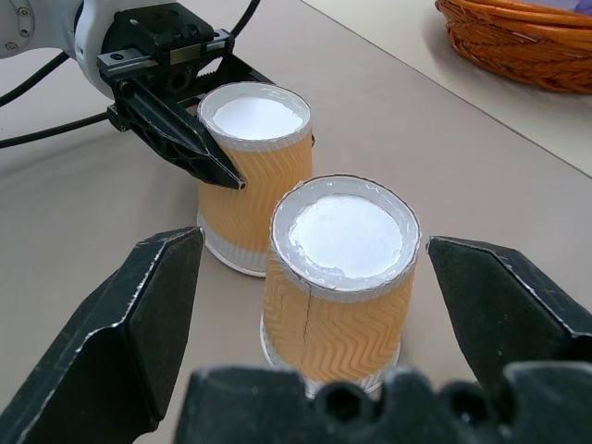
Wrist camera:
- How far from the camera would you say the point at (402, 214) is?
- It's roughly 13.9 centimetres from the lens.
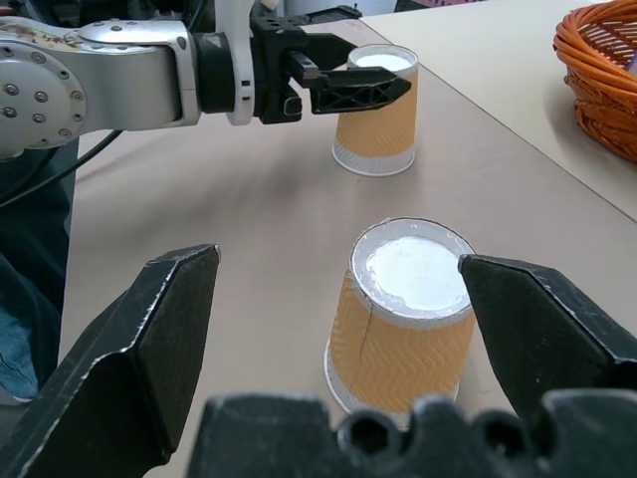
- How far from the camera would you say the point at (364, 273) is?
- It's roughly 16.2 centimetres from the lens.
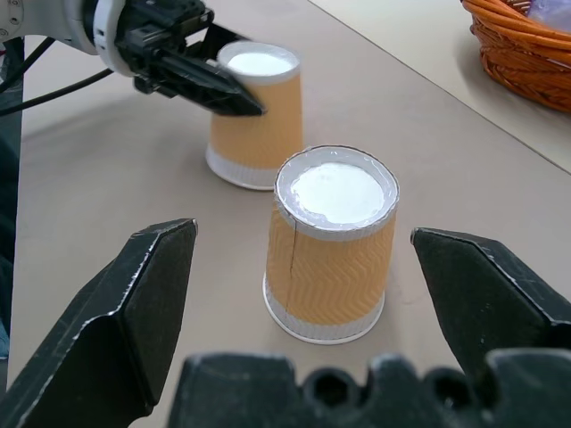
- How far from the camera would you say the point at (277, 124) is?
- It's roughly 24.1 centimetres from the lens.
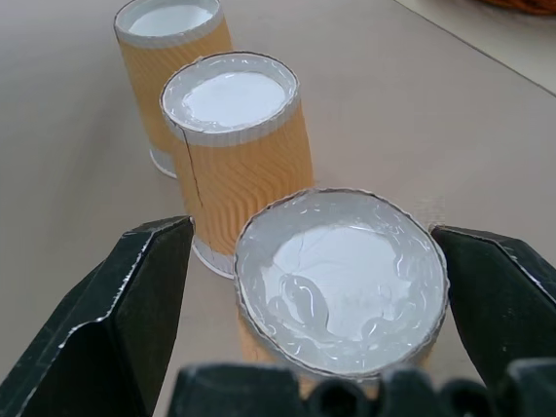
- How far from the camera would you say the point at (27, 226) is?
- It's roughly 22.1 centimetres from the lens.
